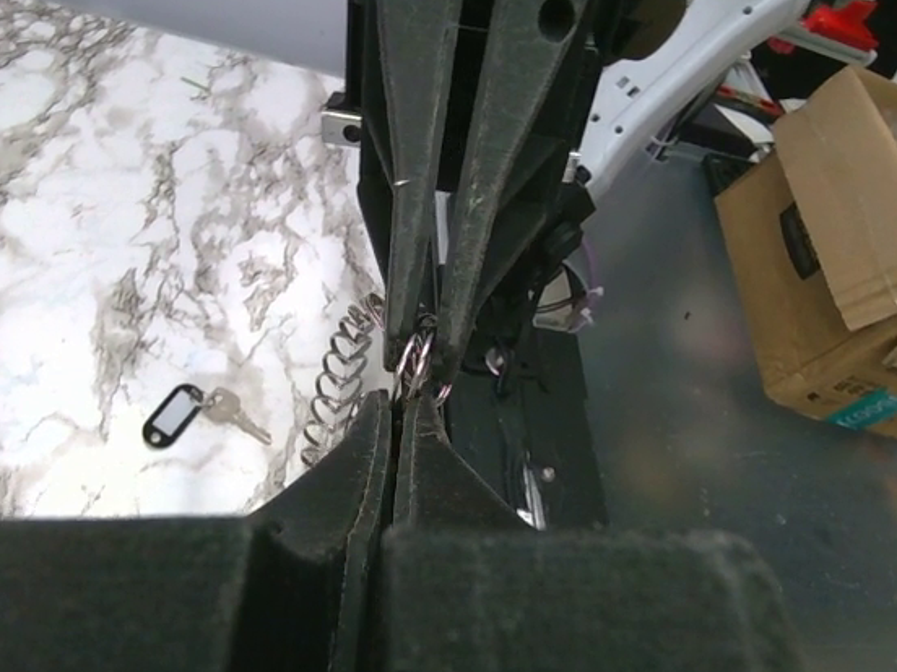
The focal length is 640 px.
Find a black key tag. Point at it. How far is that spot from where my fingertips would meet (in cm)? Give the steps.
Where the fingertips would meet: at (402, 407), depth ≈ 14.9 cm
Black key tag: at (182, 404), depth ≈ 42.3 cm
Ahead = object depth - fingertip depth = 42.3 - 14.9 = 27.4 cm
Right of the fingertips ≈ -15.8 cm
Down from the fingertips ≈ 3.3 cm
Total distance = √(ahead² + right² + down²) = √(27.4² + (-15.8)² + 3.3²) = 31.8 cm
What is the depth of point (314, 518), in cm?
7.8
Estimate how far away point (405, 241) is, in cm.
13.8
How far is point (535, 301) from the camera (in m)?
0.536
